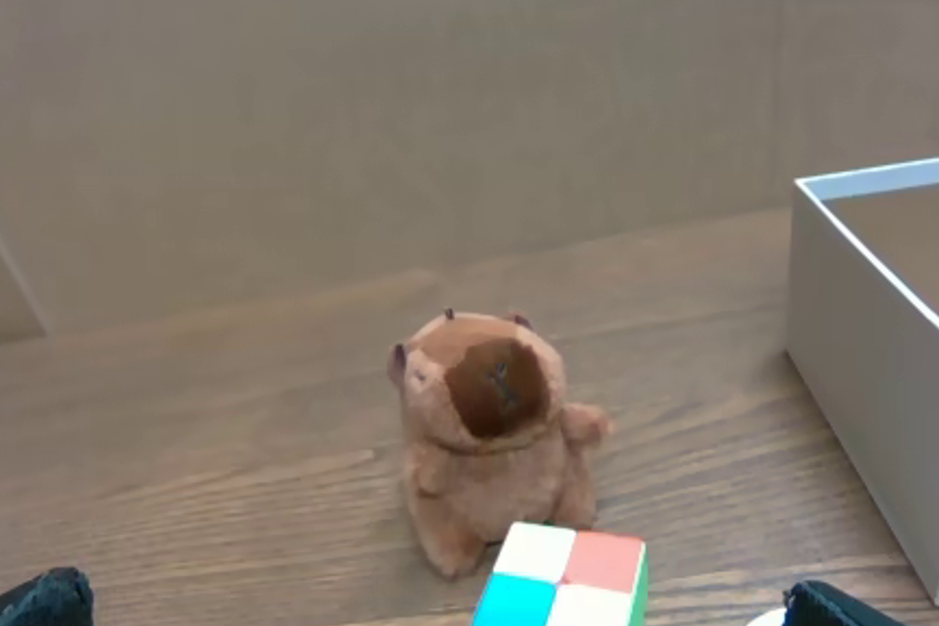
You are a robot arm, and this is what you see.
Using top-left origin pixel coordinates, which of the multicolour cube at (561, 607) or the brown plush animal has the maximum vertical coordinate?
The multicolour cube

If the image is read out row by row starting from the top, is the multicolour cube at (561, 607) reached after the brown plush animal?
Yes

